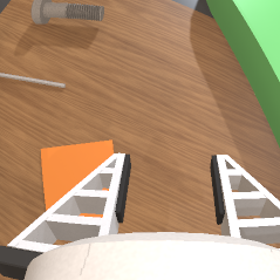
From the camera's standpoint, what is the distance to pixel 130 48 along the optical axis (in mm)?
191

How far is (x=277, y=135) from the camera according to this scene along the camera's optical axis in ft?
0.570

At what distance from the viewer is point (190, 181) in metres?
0.173

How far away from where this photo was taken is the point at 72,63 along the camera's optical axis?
0.620ft

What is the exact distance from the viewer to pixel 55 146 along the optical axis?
17.5 centimetres

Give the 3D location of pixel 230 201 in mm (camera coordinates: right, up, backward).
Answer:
(29, -20, -83)

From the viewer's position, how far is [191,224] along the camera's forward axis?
0.549ft

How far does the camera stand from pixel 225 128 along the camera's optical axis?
179mm

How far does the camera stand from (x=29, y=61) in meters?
0.190

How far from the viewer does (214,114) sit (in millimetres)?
181
